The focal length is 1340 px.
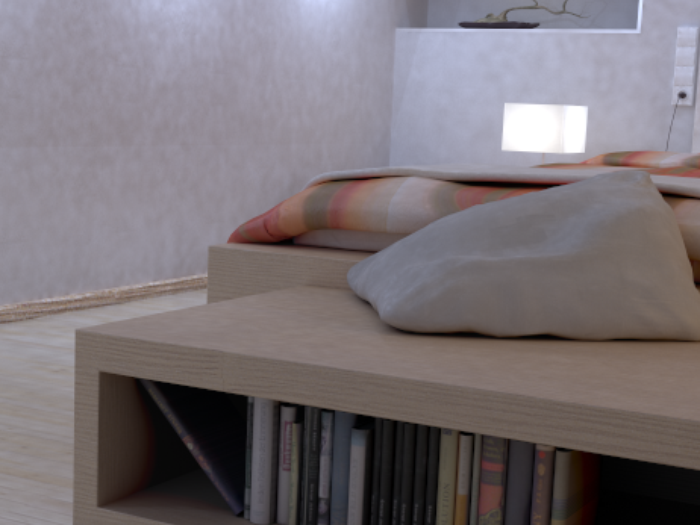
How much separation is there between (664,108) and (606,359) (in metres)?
3.51

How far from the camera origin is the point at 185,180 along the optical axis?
4389 millimetres

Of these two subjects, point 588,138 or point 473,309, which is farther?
point 588,138

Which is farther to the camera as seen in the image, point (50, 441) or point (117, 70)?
point (117, 70)

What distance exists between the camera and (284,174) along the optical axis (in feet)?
16.2

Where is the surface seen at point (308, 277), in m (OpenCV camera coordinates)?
(-0.08, 0.03, 2.41)

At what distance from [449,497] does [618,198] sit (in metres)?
0.64

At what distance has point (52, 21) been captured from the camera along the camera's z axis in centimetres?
375

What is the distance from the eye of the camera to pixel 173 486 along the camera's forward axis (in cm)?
198

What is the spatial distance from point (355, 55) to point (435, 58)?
396mm

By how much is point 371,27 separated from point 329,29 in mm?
350

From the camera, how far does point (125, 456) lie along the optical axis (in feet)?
6.26

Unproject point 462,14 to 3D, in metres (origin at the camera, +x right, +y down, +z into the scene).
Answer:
(0.48, -1.06, 5.81)

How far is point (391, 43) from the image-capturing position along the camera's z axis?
5.60m

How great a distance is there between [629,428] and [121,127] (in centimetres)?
283

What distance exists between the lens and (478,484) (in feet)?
5.48

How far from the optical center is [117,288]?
4.10 metres

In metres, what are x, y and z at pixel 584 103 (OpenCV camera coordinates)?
(0.91, -0.61, 5.28)

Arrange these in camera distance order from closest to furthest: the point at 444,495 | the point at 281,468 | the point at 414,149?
the point at 444,495, the point at 281,468, the point at 414,149

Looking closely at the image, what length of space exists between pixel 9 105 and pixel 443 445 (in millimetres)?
2297

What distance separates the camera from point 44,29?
3.73 meters

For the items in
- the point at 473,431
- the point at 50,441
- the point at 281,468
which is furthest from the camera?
the point at 50,441

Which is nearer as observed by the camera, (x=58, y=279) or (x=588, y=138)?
(x=58, y=279)
